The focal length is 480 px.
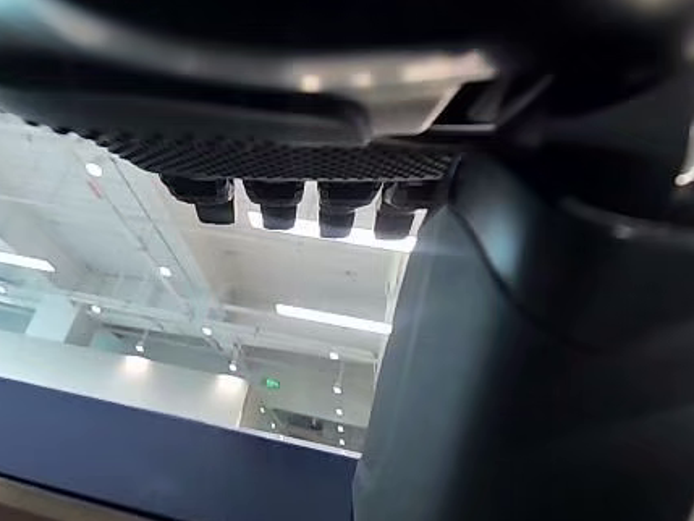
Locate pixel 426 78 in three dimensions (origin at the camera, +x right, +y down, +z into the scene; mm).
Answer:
(8, -18, 50)

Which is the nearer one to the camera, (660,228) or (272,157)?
(660,228)

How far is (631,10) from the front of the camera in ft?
0.149

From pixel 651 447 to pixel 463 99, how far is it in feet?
0.134

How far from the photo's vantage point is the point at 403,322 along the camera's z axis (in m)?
0.070

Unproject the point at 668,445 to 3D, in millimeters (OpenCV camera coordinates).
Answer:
(33, 19, 50)

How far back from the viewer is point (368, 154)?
0.066 meters

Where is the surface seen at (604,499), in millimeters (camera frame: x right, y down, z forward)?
(27, 25, 51)

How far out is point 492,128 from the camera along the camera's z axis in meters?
0.055

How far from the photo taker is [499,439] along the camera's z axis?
0.052m

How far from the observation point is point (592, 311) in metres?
0.049

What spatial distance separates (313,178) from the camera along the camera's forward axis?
8.2cm

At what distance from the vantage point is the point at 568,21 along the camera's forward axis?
0.046m

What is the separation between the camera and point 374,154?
6.6 centimetres

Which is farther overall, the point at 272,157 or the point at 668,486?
the point at 272,157

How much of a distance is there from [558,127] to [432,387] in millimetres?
32

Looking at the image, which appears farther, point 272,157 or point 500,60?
point 272,157

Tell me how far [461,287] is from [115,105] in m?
0.045
